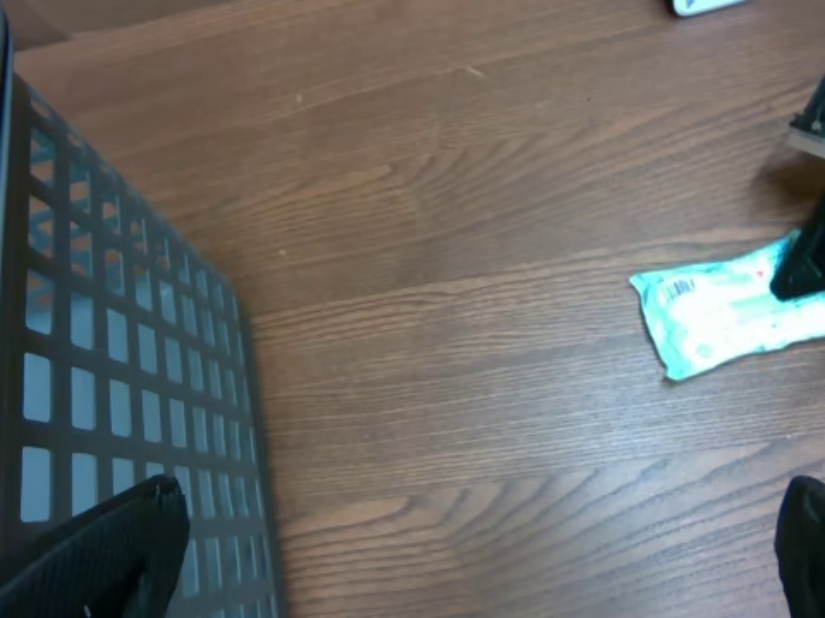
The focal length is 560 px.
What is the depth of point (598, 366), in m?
0.413
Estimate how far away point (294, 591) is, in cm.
39.5
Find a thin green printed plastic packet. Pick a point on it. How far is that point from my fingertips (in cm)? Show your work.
Where the fingertips would meet: pixel (467, 507), depth ≈ 9.5 cm
Thin green printed plastic packet: pixel (717, 318), depth ≈ 40.2 cm
Forward = object depth − fingertip depth = 40.2 − 9.5 = 30.7 cm
Right of the fingertips ≈ 17.7 cm
Down from the fingertips ≈ -2.8 cm
Straight-line distance = √(forward² + right² + down²) = √(30.7² + 17.7² + (-2.8)²) = 35.5 cm
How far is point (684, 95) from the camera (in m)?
0.476
